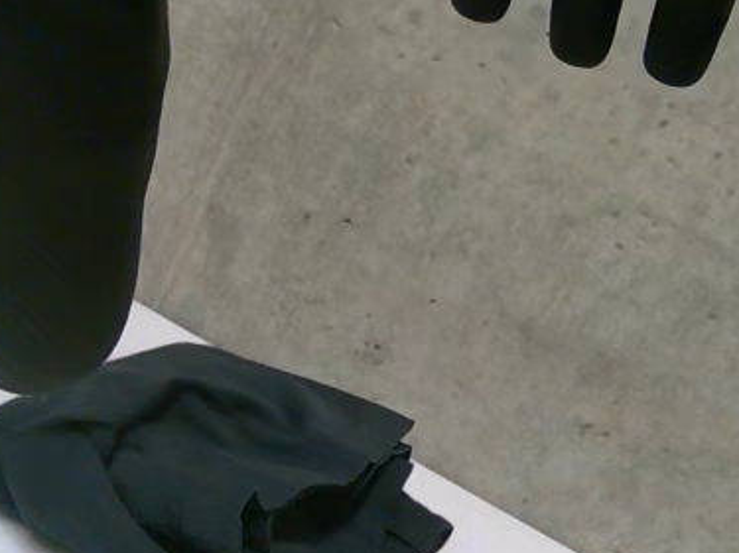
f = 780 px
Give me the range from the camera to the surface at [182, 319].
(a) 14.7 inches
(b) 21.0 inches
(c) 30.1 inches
c
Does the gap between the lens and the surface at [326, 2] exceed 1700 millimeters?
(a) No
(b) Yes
a
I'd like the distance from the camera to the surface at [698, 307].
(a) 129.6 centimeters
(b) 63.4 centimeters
b
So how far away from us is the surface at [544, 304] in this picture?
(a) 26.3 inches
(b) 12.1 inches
a
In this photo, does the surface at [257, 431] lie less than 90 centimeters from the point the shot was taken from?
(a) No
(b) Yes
b
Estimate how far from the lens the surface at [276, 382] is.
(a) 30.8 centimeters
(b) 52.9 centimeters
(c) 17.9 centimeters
b
